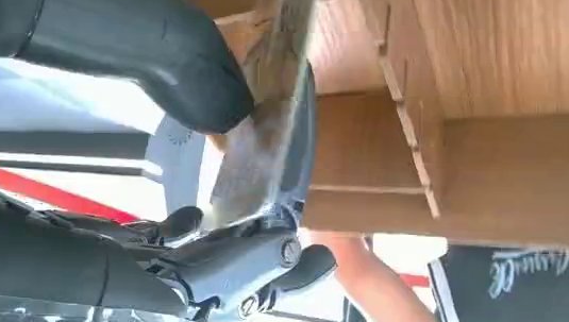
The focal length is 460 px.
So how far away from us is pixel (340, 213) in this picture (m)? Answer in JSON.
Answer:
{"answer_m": 0.245}
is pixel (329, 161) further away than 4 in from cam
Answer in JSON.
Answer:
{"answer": true}
